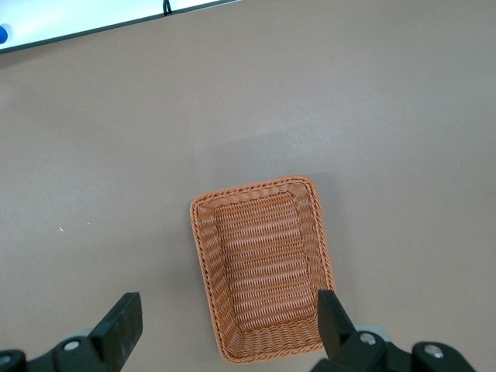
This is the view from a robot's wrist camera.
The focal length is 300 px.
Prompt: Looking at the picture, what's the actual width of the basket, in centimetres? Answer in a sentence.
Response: For the basket, the width is 24.4 cm.

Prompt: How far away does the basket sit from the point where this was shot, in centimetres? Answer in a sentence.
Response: The depth of the basket is 62.6 cm.

